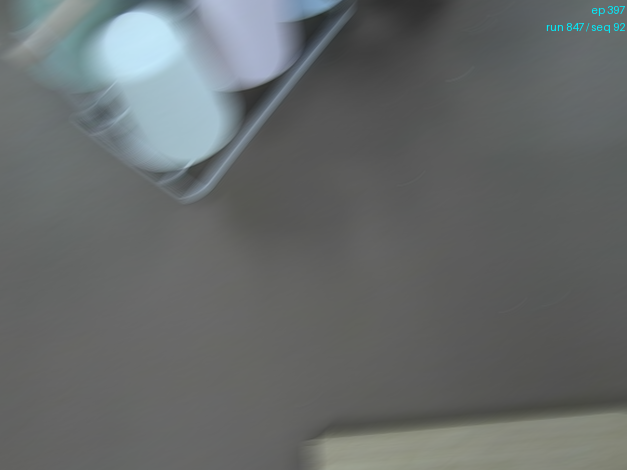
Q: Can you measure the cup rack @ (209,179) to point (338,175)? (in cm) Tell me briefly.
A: Roughly 11.3cm in a straight line.
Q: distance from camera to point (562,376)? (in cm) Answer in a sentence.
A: It's roughly 40.0cm from the lens.
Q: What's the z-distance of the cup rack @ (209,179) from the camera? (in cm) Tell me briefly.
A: About 43.6cm from the camera.
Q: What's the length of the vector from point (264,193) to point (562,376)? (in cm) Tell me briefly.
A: Close to 28.5cm.
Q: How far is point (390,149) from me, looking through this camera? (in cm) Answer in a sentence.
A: I'd estimate 44.9cm.
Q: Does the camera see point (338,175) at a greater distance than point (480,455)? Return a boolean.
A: True
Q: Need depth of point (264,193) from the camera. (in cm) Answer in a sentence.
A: Point (264,193) sits about 44.1cm away.
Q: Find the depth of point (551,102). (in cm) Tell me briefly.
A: Maybe 45.7cm.
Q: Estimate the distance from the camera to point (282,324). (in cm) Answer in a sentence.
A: I'd say 41.4cm.
